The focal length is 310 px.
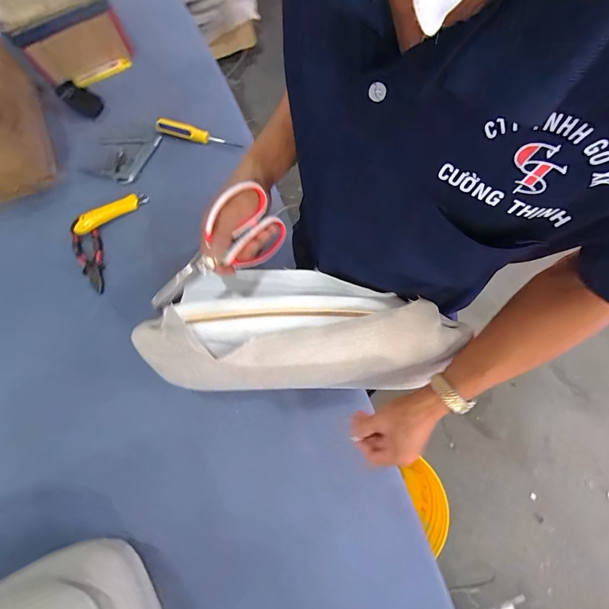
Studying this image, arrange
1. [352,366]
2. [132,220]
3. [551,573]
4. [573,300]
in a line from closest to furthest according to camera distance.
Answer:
[573,300], [352,366], [132,220], [551,573]

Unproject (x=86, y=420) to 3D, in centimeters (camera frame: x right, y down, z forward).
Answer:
(-39.9, 21.2, 57.5)

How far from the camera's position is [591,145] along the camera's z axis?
15.7 centimetres

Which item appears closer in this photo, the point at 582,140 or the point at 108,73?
the point at 582,140

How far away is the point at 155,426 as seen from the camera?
586 millimetres

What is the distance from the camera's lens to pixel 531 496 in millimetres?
1188

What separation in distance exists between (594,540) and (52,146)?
6.746 feet

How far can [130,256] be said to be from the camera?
63.7 cm

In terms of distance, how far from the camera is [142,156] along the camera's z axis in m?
0.686

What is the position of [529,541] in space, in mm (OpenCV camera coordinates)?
(817, 859, 1141)

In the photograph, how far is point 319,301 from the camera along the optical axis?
0.409m

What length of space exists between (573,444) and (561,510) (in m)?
0.250

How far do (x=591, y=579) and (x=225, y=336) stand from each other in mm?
1616

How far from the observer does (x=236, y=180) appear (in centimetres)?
38.9

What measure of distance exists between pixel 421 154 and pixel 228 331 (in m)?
0.287

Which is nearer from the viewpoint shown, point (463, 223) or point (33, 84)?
point (463, 223)

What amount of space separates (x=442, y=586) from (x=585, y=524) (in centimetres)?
108.7

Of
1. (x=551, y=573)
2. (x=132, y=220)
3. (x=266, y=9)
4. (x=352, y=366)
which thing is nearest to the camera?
(x=352, y=366)

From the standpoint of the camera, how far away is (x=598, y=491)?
118.8cm

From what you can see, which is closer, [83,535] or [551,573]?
[83,535]

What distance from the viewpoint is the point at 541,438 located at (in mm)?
1263

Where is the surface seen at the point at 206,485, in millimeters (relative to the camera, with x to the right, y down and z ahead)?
(-167, 307, 533)

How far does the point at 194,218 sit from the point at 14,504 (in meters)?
0.632
